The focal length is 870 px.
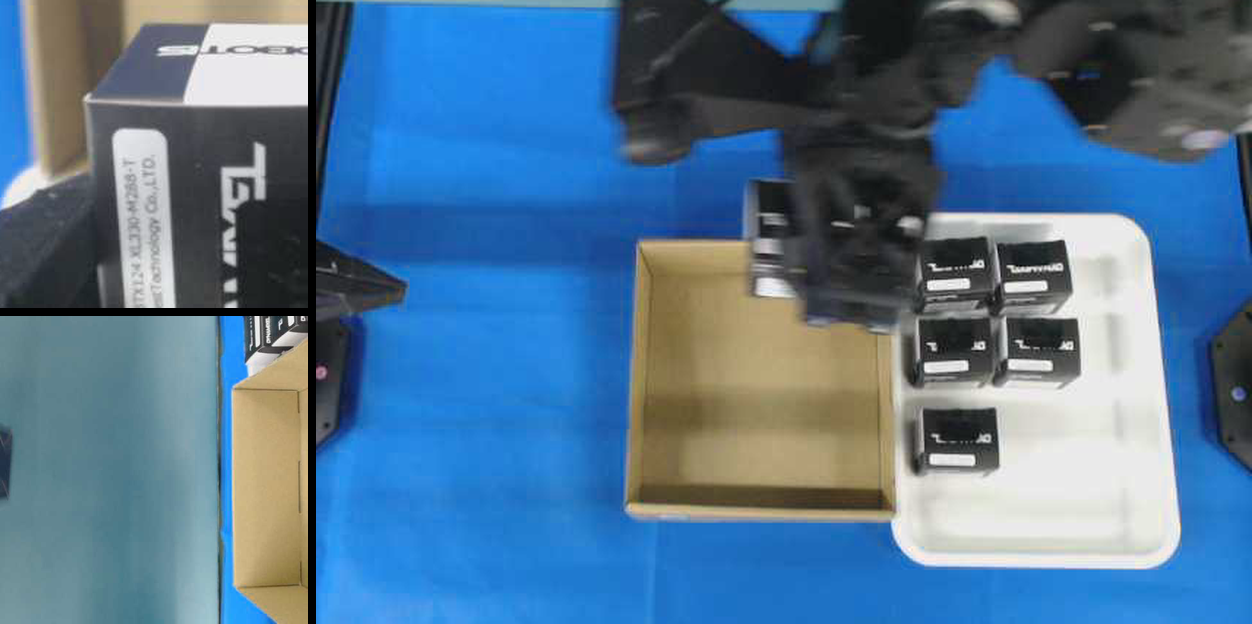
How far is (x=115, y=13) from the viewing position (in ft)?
1.525

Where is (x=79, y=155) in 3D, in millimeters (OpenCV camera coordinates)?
(-39, 1, 465)

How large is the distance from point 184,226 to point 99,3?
35.3 cm

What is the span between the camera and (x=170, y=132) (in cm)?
12.0

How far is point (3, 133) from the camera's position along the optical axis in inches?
19.68

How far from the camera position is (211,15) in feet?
1.492

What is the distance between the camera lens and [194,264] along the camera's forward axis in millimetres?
128

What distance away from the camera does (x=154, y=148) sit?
4.77 inches

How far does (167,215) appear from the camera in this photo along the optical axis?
0.125m

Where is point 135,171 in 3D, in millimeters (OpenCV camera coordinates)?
(-3, 2, 123)

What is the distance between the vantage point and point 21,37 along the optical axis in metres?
0.481

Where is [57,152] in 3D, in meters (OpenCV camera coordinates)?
(-0.048, -0.001, 0.438)

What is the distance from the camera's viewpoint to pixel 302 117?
11.5 centimetres
